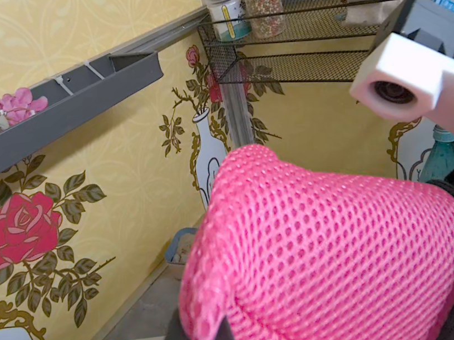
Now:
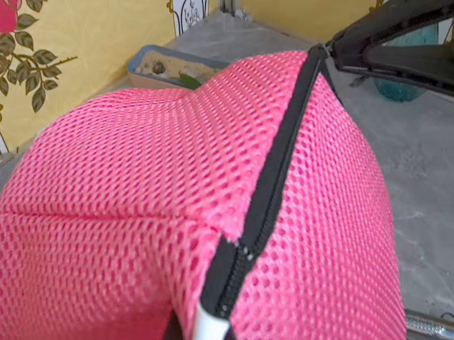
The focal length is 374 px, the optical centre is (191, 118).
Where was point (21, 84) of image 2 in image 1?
[63, 300]
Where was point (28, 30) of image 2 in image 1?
[68, 244]
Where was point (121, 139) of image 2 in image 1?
out of view
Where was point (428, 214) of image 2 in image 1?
out of view
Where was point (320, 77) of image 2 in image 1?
moved
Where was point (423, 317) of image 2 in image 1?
out of view
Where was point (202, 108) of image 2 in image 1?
out of view
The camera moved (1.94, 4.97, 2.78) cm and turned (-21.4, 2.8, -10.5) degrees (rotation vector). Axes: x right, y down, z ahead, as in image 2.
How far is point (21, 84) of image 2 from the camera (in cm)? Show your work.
Same point in image 1: (63, 300)
Lens distortion: small, but non-square pixels can throw off triangulation
Depth by eye ≈ 63.6 cm
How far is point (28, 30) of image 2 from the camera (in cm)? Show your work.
Same point in image 1: (68, 244)
Lens distortion: small, but non-square pixels can throw off triangulation
Depth by eye ≈ 61.0 cm
